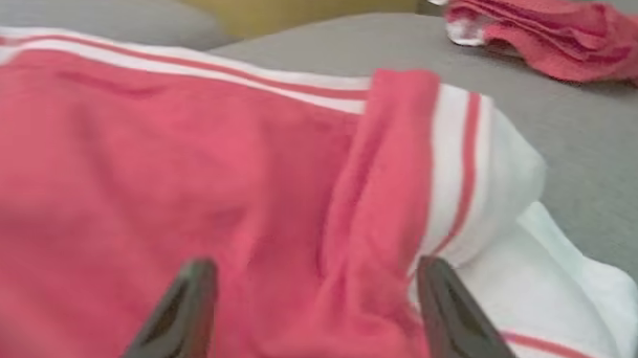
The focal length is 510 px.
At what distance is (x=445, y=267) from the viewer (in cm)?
10.0

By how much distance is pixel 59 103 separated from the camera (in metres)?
0.14

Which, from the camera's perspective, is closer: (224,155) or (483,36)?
(224,155)

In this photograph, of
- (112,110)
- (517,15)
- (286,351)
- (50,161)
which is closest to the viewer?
(286,351)

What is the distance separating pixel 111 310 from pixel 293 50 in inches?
12.90

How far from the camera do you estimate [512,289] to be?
13.4 centimetres

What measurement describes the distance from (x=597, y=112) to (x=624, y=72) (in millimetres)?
41

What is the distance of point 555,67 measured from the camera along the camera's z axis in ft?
1.20

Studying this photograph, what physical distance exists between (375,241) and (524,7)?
313mm

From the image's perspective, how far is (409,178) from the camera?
13.1 centimetres

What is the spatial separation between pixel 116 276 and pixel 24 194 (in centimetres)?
2.9

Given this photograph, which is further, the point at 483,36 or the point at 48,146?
the point at 483,36

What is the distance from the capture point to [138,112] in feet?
0.48

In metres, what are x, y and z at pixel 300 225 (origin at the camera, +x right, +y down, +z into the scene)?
(-0.005, 0.012, 0.127)

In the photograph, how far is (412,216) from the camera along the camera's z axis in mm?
125

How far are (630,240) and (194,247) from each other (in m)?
0.19

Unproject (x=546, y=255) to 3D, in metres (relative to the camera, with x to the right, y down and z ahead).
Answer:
(0.069, 0.023, 0.153)

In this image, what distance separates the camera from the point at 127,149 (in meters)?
0.13

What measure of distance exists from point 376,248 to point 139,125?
7.3 centimetres

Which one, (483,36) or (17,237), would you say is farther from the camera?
(483,36)

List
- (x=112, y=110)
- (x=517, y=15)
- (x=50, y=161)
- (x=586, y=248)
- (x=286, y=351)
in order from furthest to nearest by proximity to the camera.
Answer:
(x=517, y=15) → (x=586, y=248) → (x=112, y=110) → (x=50, y=161) → (x=286, y=351)

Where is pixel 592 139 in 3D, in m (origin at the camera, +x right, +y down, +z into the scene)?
(0.157, -0.022, 0.295)

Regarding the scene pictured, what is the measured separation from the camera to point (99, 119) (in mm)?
138
